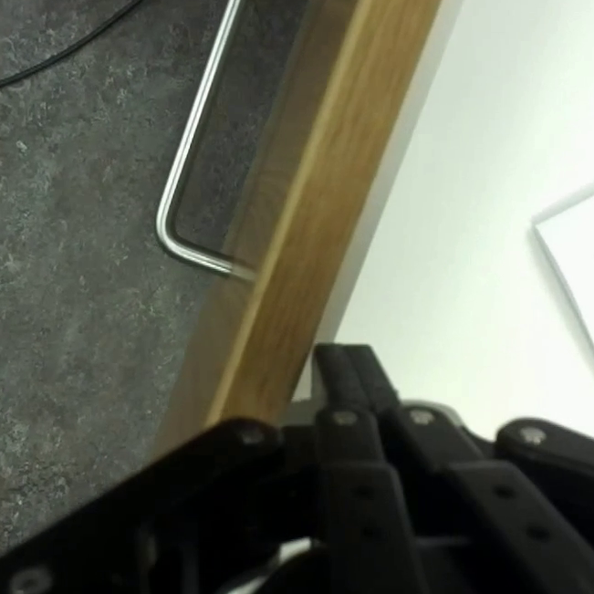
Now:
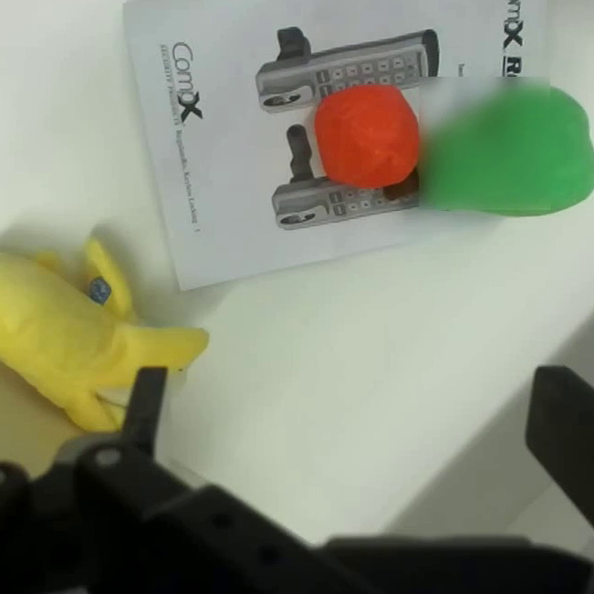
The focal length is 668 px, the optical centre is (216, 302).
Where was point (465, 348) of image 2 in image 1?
out of view
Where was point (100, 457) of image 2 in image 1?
on the gripper
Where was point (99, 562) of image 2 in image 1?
on the gripper
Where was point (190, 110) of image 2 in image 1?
out of view
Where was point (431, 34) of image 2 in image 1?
out of view
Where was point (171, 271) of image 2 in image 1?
out of view
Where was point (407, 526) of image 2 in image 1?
out of view
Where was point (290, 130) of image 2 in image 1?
out of view
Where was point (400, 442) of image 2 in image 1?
out of view
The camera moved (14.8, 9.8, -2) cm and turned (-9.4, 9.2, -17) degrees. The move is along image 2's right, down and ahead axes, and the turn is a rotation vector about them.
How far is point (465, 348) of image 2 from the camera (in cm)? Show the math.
In image 1: out of view, so can't triangulate
Estimated depth ~ 40.3 cm
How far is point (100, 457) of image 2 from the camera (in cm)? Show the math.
In image 1: it moves with the camera, so can't triangulate
Estimated depth ~ 11.4 cm
